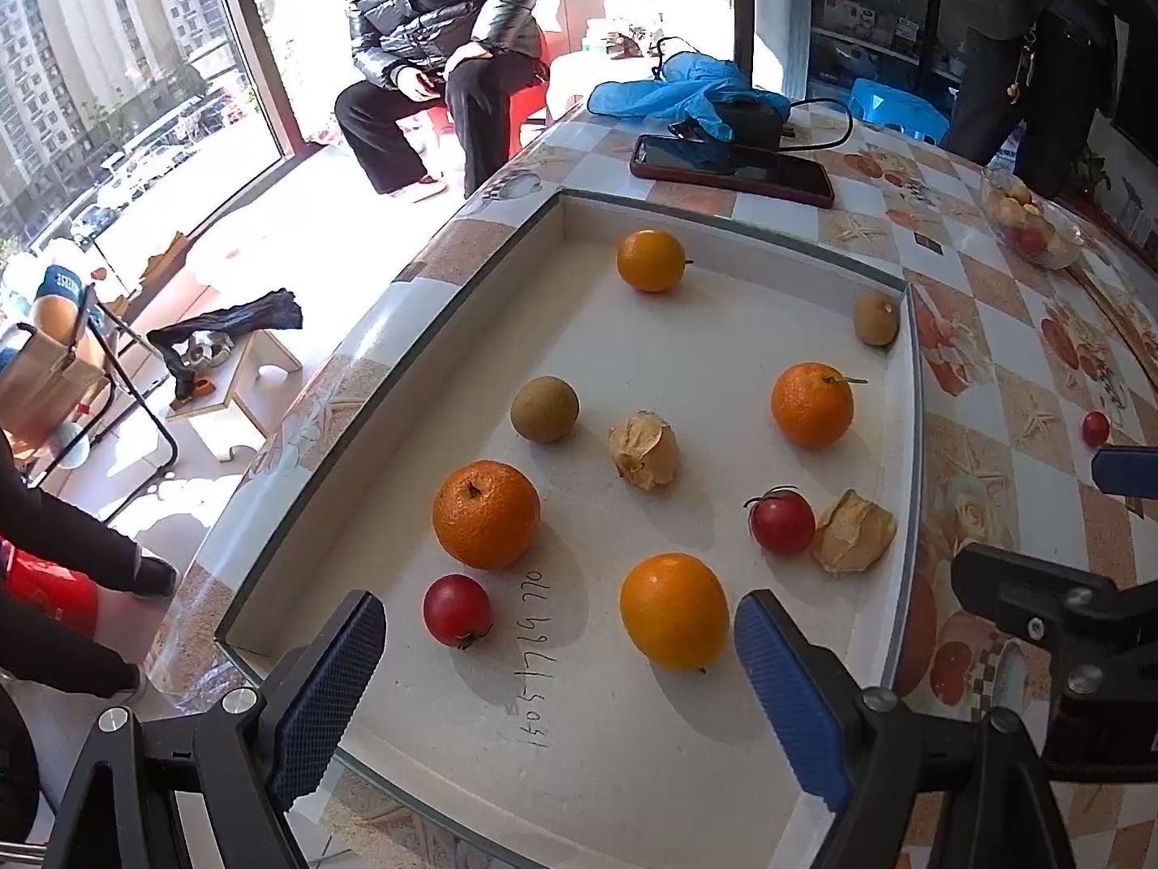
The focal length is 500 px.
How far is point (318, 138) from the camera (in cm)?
147.9
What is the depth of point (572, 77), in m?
0.922
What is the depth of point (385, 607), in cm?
17.4
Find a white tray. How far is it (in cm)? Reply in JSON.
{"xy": [653, 794], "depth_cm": 13.4}
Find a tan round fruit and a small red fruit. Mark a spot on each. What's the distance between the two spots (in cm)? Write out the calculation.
Tan round fruit: pixel (545, 409), depth: about 19.3 cm
Small red fruit: pixel (455, 607), depth: about 15.2 cm
Gap across the image: about 7.2 cm
Depth gap = 19.3 - 15.2 = 4.1 cm
Total distance = sqrt(gap across the image^2 + depth gap^2) = sqrt(7.2^2 + 4.1^2) = 8.3 cm
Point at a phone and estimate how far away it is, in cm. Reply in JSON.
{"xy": [712, 163], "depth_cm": 32.6}
